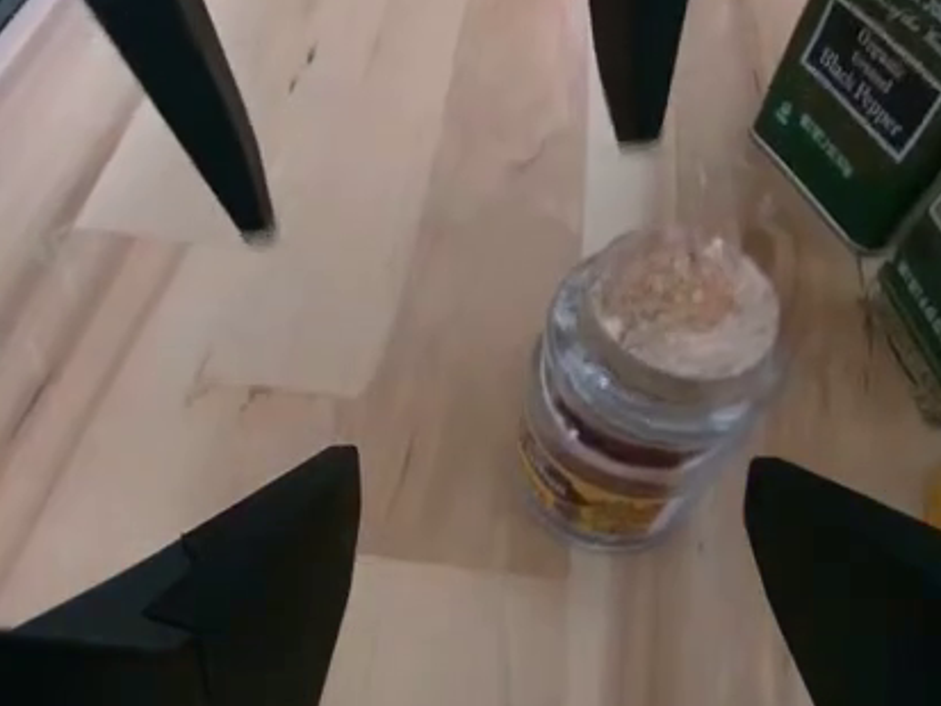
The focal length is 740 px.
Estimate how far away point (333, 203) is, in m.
0.201
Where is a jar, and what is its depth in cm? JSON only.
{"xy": [655, 374], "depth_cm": 10.9}
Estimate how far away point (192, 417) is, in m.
0.163
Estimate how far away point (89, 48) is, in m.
0.229
